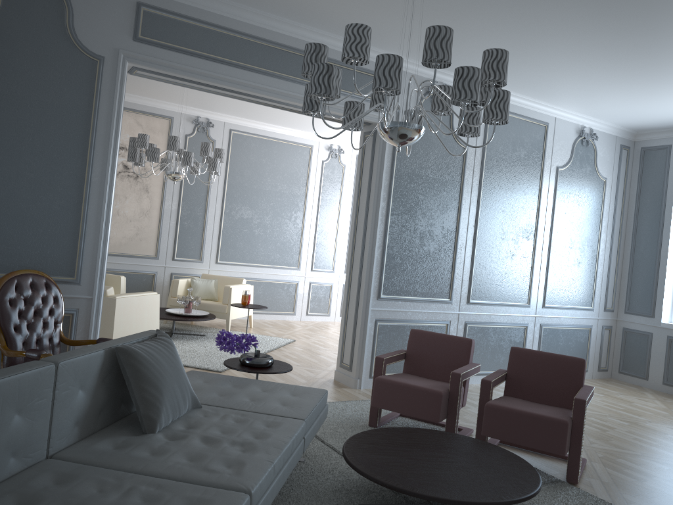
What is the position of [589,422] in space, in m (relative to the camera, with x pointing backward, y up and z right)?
(-4.49, -1.39, 1.95)

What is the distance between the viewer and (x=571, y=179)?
237 inches

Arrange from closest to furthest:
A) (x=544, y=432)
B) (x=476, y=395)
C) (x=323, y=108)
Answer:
(x=323, y=108) → (x=544, y=432) → (x=476, y=395)

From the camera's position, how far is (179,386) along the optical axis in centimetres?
241

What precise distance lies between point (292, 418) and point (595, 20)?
10.1ft

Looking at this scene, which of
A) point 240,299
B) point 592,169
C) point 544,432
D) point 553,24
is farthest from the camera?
point 240,299

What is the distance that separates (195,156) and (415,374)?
4.86m

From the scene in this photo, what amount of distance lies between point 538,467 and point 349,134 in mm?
5750

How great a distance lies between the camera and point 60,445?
6.43 feet

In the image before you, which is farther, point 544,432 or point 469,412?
point 469,412

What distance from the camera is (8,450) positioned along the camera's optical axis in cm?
172

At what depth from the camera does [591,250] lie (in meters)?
6.23

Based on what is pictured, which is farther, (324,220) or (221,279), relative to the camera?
(324,220)

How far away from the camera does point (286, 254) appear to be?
8.43 metres

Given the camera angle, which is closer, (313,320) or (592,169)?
(592,169)

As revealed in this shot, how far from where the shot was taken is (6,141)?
3426 mm

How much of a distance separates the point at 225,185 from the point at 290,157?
3.53 feet

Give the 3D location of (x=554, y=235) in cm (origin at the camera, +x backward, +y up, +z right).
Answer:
(-592, 7, 221)

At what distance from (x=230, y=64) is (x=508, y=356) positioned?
3.72 metres

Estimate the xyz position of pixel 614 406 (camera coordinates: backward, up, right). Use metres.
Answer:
(-5.11, -1.44, 2.44)

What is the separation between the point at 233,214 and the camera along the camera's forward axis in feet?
26.2

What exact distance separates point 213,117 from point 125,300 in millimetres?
3623

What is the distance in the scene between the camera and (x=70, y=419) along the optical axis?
2009 mm
